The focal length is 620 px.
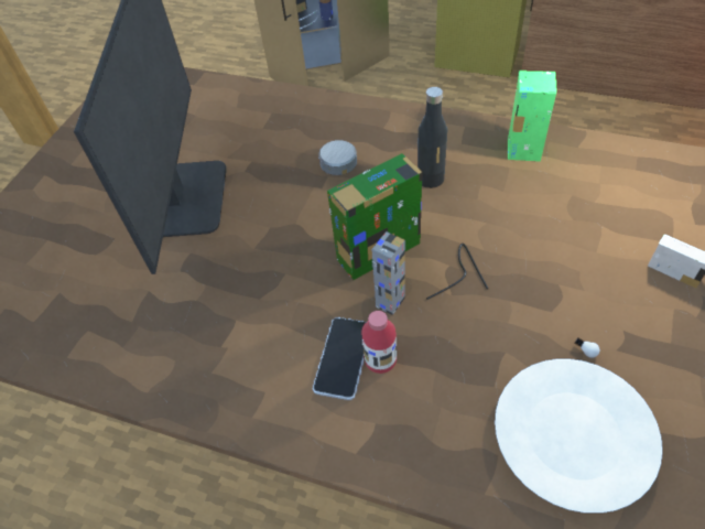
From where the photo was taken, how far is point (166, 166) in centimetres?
125.3

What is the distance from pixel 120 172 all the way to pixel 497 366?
71.5 cm

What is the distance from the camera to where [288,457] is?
1006mm

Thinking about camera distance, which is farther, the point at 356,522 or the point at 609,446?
the point at 356,522

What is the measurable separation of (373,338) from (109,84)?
1.939 ft

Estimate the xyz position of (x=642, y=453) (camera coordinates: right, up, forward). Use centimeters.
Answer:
(44.8, -29.2, 95.7)

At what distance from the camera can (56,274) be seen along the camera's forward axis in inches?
50.18

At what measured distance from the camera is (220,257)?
127.3 centimetres

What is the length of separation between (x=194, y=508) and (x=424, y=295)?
108.0 cm

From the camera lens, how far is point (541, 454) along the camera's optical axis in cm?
97.6

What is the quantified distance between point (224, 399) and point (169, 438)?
3.220 ft

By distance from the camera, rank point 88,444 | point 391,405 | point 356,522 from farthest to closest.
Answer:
point 88,444, point 356,522, point 391,405

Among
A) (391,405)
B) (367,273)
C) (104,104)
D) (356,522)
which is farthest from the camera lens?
(356,522)

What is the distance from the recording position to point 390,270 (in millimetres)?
1047

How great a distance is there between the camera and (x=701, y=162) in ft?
4.401

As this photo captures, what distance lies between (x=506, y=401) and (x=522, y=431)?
0.053 m

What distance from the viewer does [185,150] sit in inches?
58.37

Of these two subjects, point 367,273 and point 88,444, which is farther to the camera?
point 88,444

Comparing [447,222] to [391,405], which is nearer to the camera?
[391,405]

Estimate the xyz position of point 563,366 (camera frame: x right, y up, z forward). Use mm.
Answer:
(358, -173, 1050)

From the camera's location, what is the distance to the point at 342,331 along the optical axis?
1135mm

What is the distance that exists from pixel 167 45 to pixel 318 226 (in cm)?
50.2

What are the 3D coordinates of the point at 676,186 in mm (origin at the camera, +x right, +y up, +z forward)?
(683, 163, 1304)
